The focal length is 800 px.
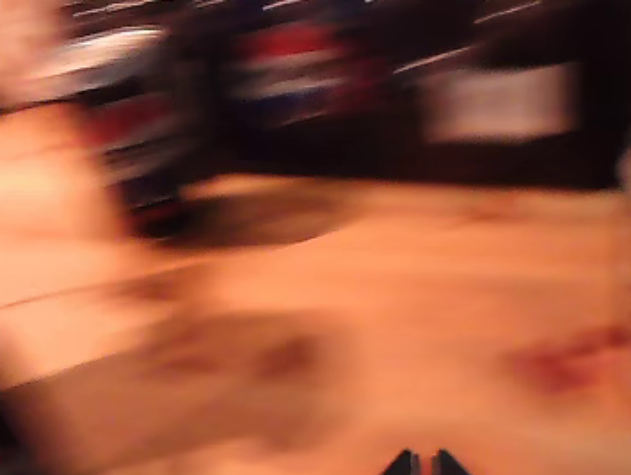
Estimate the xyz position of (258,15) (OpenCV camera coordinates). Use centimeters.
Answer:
(-3.2, -12.8, 48.7)

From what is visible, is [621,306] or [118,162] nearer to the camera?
[621,306]

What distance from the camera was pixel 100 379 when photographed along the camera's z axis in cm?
41.6

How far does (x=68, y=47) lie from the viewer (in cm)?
49.2

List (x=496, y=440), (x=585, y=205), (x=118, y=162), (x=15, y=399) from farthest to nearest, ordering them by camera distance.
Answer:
1. (x=118, y=162)
2. (x=585, y=205)
3. (x=496, y=440)
4. (x=15, y=399)

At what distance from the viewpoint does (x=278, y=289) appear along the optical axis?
17.38 inches

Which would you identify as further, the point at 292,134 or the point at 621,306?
the point at 292,134

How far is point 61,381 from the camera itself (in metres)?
0.424

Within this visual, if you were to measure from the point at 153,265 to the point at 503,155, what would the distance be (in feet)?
0.708

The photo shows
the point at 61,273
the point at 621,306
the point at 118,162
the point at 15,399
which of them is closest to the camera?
the point at 15,399

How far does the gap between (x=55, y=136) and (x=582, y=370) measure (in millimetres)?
512

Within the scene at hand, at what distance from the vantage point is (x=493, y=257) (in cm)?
41.5

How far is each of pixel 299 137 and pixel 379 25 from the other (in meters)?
0.095

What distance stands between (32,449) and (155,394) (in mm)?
128

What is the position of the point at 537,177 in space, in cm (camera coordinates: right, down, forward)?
(12.6, -3.5, 44.9)

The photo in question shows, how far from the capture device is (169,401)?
389 mm

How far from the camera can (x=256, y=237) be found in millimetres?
491

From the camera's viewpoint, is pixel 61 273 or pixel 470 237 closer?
pixel 470 237

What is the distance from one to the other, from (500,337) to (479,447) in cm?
6.6

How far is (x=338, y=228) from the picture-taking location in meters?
0.477

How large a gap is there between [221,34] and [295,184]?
0.100 m

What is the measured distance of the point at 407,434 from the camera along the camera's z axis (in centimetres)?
32.9

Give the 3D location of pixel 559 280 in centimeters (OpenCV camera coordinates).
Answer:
(11.9, 2.0, 38.5)
